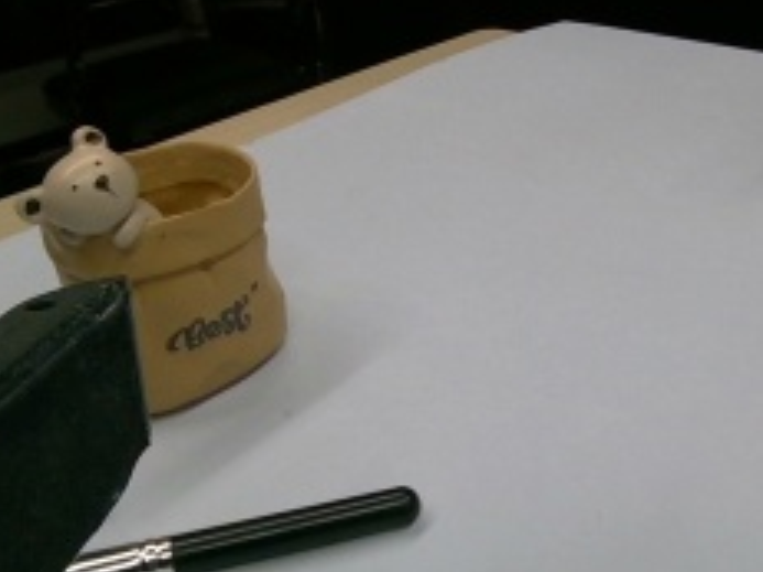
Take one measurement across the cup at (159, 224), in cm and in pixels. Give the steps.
True span ≈ 10.5 cm
Opposite edges: (95, 125), (254, 368)
Apparent span = √((254 − 95)² + (368 − 125)²) = 290 px
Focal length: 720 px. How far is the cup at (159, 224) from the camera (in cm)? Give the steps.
Depth = focal length × true span / apparent span = 720 × 10.5 / 290 = 26.1 cm
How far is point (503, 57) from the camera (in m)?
0.629
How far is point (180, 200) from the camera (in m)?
0.294
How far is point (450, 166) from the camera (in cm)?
44.6
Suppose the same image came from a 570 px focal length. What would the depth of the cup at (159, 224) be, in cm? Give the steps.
Depth = focal length × true span / apparent span = 570 × 10.5 / 290 = 20.6 cm
